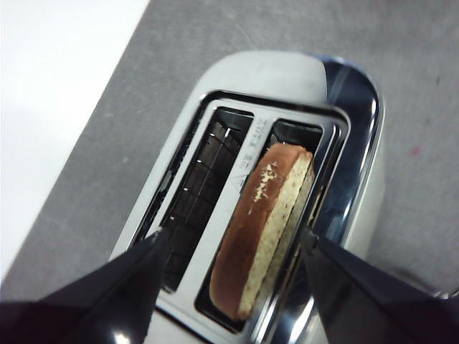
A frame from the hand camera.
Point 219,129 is 16.3 centimeters above the table.
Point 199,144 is 17.6 centimeters above the table.
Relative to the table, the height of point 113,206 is 0.0 centimeters.
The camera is 38.5 centimeters above the table.
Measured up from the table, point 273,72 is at 18.1 centimeters.
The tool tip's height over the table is 26.2 centimeters.
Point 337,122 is 18.1 centimeters above the table.
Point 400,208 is 0.0 centimeters above the table.
